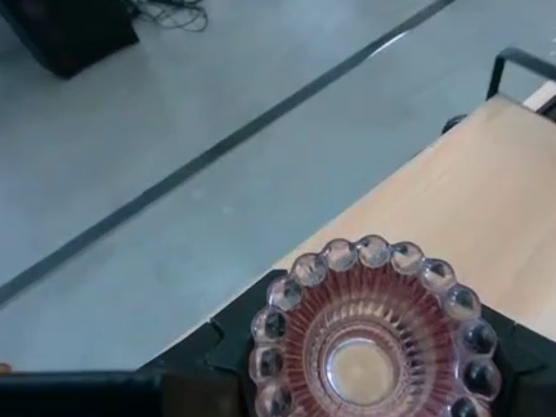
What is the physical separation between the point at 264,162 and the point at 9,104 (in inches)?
57.31

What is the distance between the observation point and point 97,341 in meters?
1.354

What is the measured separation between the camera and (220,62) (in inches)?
82.42

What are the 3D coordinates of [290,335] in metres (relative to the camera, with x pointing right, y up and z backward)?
(0.002, -0.022, -0.073)

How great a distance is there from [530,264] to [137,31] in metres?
2.586

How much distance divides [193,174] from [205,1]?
1.313 meters

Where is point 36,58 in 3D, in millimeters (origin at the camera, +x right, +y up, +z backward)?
(-1223, 763, -2219)

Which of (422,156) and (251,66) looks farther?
(251,66)

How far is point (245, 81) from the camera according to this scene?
1.972 metres

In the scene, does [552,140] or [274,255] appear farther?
[274,255]

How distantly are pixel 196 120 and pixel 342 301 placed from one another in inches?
74.19

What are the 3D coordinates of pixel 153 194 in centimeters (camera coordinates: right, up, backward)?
(-48.2, 5.2, -167.4)

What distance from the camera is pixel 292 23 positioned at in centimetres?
217.3

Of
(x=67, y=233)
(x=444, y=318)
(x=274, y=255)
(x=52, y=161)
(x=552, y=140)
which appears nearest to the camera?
(x=444, y=318)

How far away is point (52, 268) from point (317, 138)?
3.605 feet

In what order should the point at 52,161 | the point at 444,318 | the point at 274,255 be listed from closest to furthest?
1. the point at 444,318
2. the point at 274,255
3. the point at 52,161

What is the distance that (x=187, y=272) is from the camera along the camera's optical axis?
1.433 m

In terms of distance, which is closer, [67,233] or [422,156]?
[422,156]

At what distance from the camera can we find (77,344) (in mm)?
1365

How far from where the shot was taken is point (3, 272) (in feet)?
5.238

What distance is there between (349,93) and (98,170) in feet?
3.657

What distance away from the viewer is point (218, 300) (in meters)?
1.345

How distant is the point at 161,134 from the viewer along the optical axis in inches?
73.66
